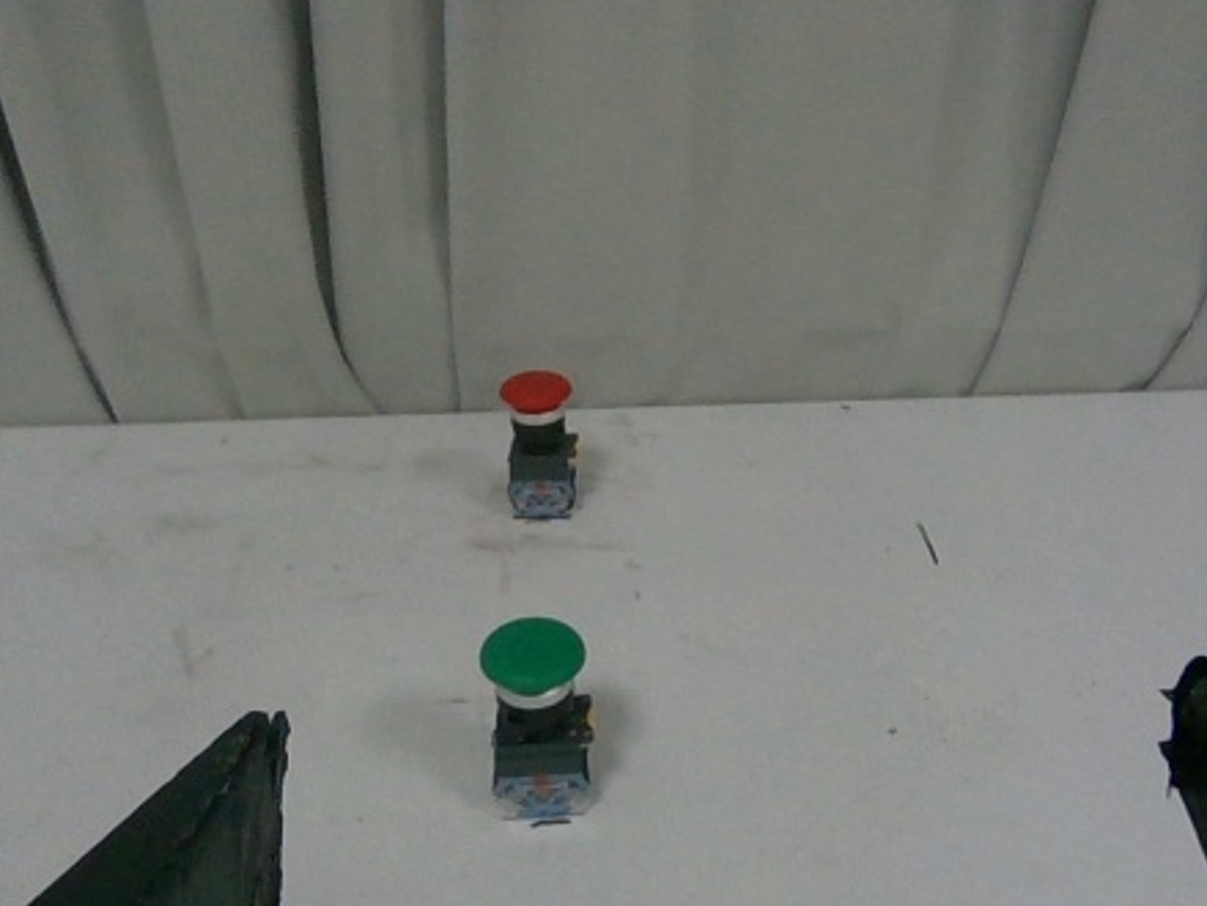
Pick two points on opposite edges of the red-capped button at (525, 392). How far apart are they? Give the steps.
Physical size ≈ 3.6 cm
Opposite edges: (500, 392), (569, 392)
Apparent size = 569 - 500 = 69 px
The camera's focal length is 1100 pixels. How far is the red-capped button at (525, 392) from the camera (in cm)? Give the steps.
Distance from the camera = focal length · physical size / apparent size = 1100 · 3.6 / 69 = 57.4 cm
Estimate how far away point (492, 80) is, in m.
0.57
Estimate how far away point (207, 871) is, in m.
0.08
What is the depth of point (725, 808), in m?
0.43
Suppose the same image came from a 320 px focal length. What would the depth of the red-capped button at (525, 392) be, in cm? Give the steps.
Distance from the camera = focal length · physical size / apparent size = 320 · 3.6 / 69 = 16.7 cm
